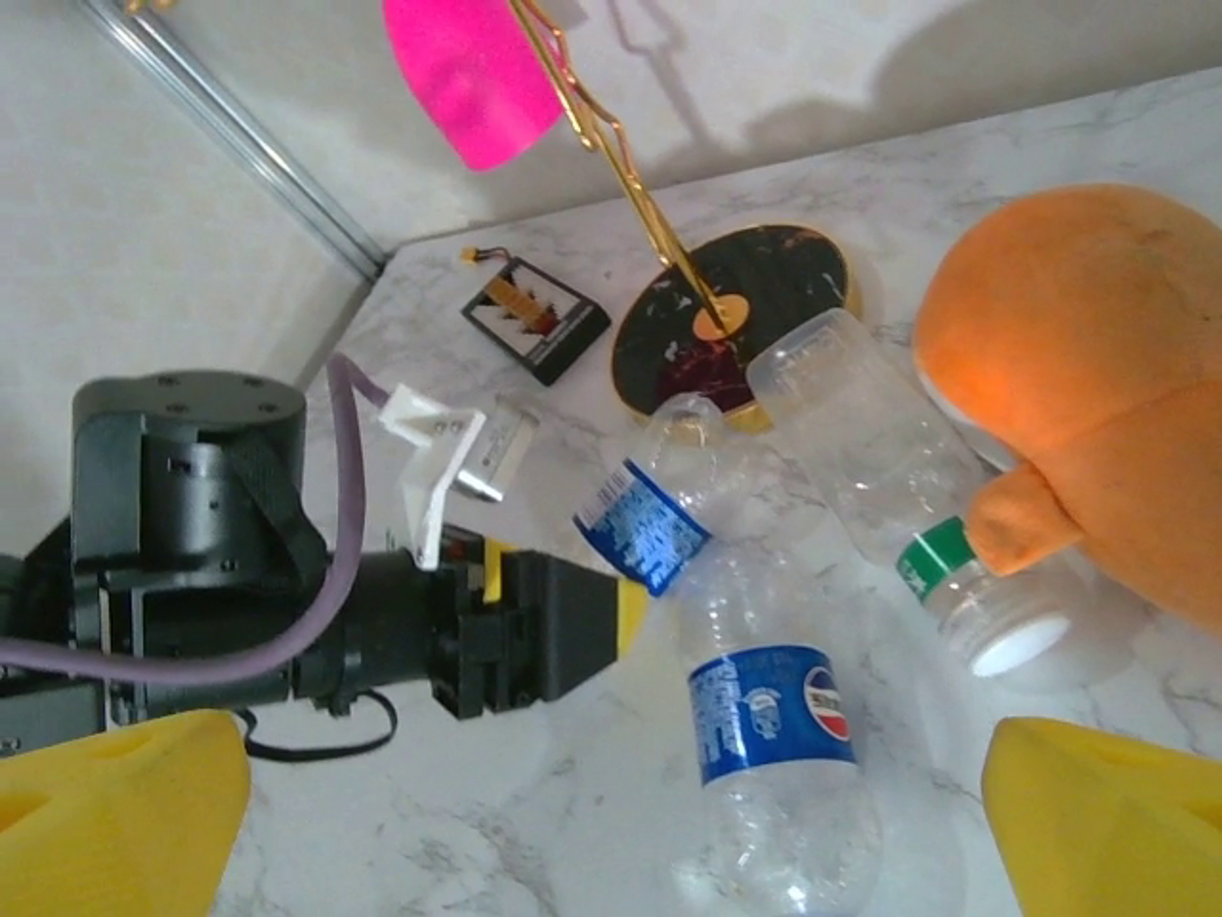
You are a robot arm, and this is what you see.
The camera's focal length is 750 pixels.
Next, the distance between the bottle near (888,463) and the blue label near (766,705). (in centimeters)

10.9 cm.

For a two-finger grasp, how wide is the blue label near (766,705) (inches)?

2.1 in.

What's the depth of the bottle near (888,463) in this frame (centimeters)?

30.0 cm.

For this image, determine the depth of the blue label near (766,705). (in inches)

10.3 in.

